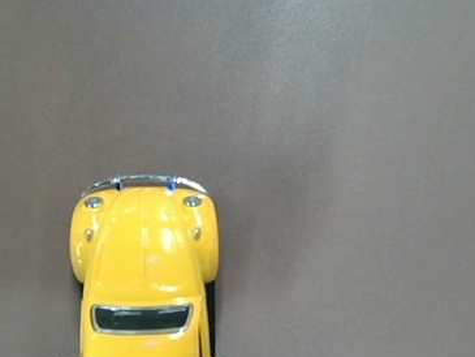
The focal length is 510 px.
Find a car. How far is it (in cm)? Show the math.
Location: (143, 229)
Edge pixels: (81, 342), (212, 342)
Apparent span = 212 − 81 = 131 px
Physical span ≈ 3.8 cm
Depth = focal length × physical span ÷ apparent span = 510 × 3.8 ÷ 131 = 14.8 cm
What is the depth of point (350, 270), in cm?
16.8
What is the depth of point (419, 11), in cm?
15.9
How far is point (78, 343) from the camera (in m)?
0.174
